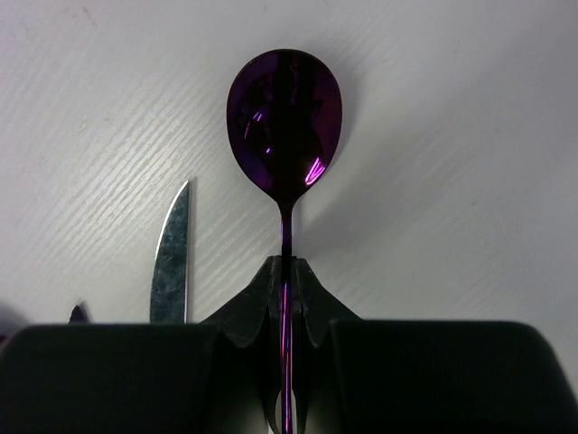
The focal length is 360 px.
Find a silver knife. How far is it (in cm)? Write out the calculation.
Location: (169, 289)
Edge pixels: (156, 252), (187, 253)
Size in the image = sqrt((187 - 156)**2 + (253 - 252)**2) = 31 px
Real size ~ 1.4 cm
Distance from the camera = focal length * real size / size in the image = 360 * 1.4 / 31 = 16.3 cm
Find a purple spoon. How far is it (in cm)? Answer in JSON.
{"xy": [284, 103], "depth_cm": 12.4}
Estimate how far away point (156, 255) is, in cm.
15.5
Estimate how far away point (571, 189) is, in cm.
13.7
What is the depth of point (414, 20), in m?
0.12
